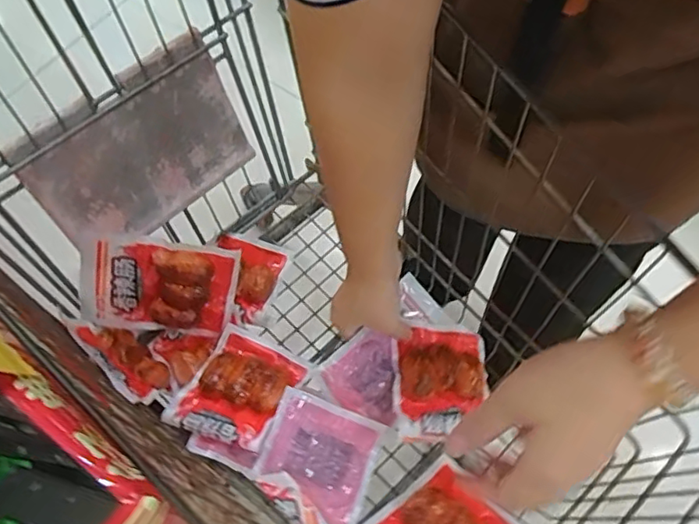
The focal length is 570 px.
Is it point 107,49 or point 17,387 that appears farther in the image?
point 107,49

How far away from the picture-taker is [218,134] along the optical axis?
0.630 meters

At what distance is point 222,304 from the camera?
63.9 cm

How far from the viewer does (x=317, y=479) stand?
1.822 feet

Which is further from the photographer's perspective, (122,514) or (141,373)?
(141,373)

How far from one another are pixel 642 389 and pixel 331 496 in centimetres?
33.6

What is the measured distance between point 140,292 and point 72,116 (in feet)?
0.630

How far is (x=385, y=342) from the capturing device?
0.620 metres

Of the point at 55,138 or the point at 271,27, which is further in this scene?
the point at 271,27

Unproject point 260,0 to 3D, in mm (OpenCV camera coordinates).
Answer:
(-95, -275, 609)

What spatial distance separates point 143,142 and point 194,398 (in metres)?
0.273

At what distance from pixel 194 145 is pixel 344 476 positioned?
0.380 metres

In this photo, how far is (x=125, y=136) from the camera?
1.852 feet

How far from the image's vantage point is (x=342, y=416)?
0.586 meters

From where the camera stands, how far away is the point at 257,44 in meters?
0.625

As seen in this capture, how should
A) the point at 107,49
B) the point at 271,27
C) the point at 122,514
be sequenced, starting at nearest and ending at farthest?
the point at 122,514, the point at 107,49, the point at 271,27

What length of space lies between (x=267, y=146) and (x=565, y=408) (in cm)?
49.0

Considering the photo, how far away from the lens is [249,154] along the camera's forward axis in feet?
2.180

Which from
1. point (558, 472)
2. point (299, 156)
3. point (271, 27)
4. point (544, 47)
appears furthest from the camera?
point (299, 156)

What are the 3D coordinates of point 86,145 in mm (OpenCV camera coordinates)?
(-254, -112, 541)

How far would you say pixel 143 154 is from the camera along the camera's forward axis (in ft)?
1.915

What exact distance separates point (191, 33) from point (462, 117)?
0.280 m

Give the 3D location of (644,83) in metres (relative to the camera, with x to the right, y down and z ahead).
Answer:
(0.243, -0.147, 0.498)
